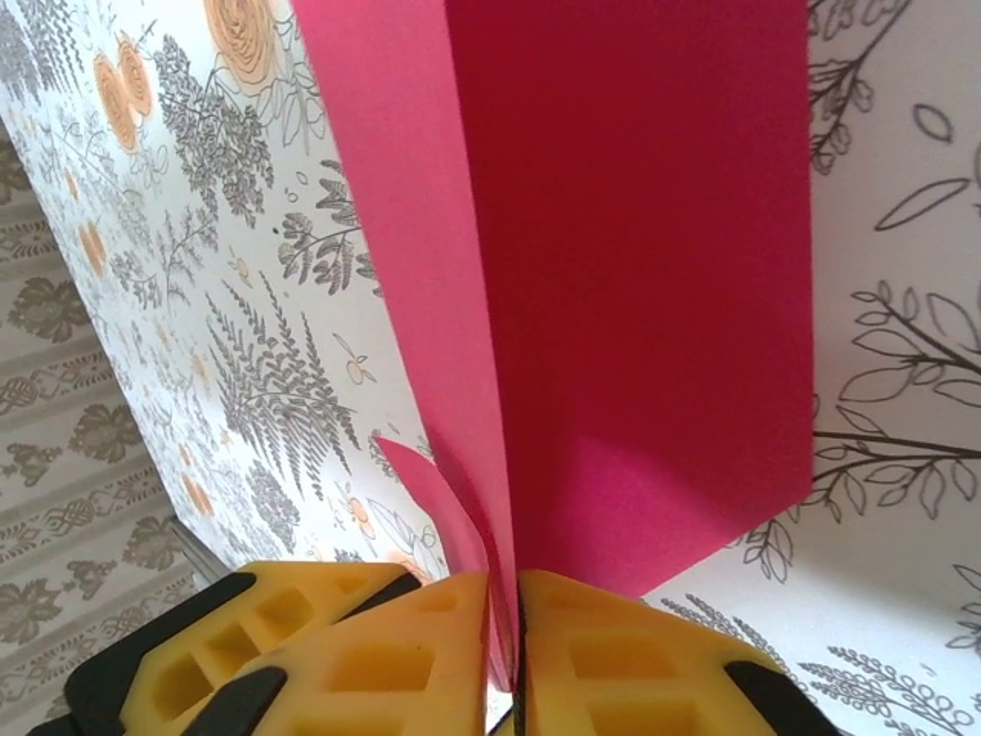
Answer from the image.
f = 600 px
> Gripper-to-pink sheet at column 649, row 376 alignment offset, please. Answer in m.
right 0.021 meters / up 0.034 meters
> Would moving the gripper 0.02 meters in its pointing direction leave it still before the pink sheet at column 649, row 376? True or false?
false
